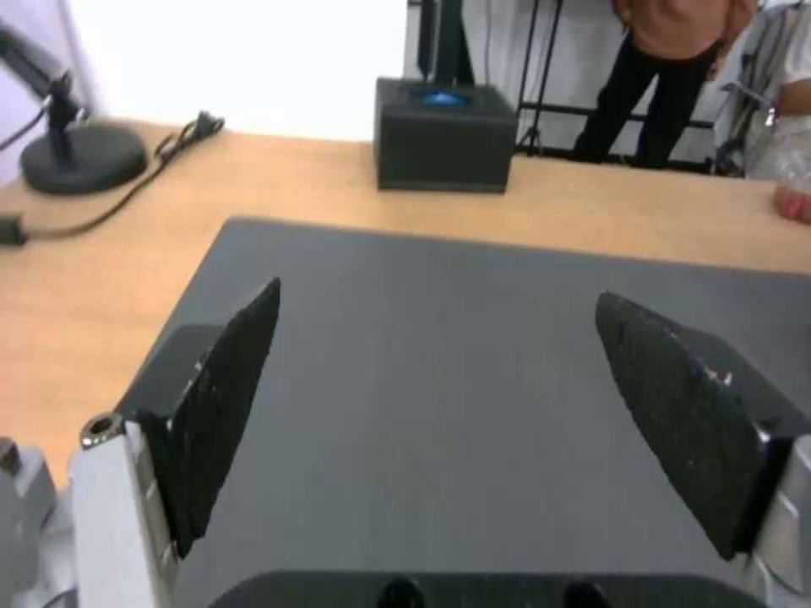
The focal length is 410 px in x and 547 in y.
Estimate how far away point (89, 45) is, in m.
0.68
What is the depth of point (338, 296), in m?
0.43
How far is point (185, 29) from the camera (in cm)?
66.9
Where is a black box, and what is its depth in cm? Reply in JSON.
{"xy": [443, 138], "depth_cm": 59.2}
